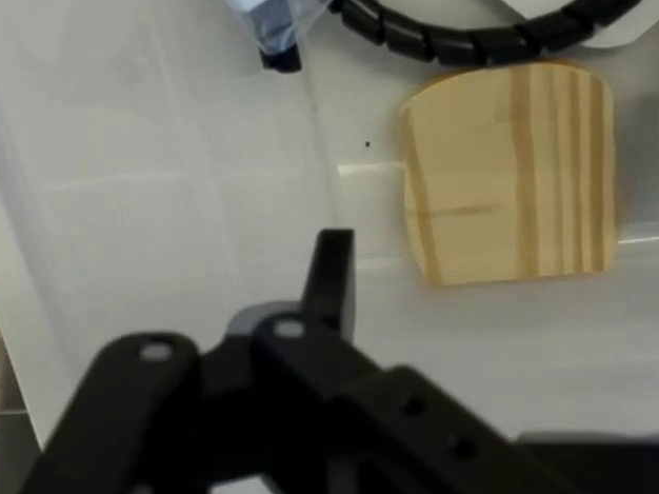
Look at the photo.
the light-tan wooden block at <504, 127> width: 65 mm
